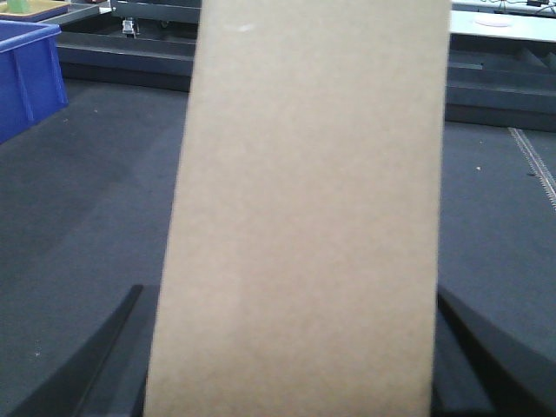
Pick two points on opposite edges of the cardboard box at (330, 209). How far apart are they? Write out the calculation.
Physical size ≈ 4.9 cm
Edge pixels: (173, 202), (438, 215)
Size in pixels = √((438 − 173)² + (215 − 202)²) = 265 px
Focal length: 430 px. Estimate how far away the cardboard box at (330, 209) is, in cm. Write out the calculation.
Depth = focal length × physical size ÷ size in pixels = 430 × 4.9 ÷ 265 = 8.0 cm
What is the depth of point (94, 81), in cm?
107.3
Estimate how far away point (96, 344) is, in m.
0.083
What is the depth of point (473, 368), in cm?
7.9
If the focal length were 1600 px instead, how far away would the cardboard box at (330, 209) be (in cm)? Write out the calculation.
Depth = focal length × physical size ÷ size in pixels = 1600 × 4.9 ÷ 265 = 29.6 cm
